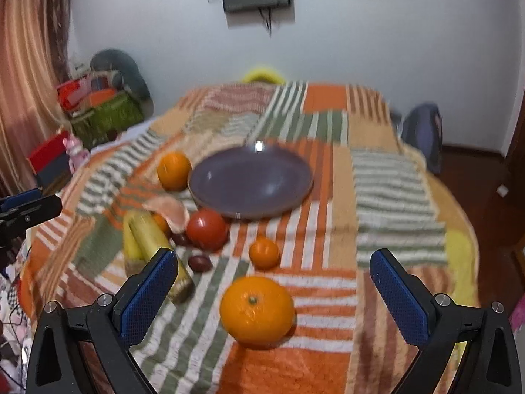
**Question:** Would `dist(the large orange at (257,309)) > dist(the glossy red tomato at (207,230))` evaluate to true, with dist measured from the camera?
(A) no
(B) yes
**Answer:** A

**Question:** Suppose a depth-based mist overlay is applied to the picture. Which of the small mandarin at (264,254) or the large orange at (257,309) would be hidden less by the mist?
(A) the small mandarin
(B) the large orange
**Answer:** B

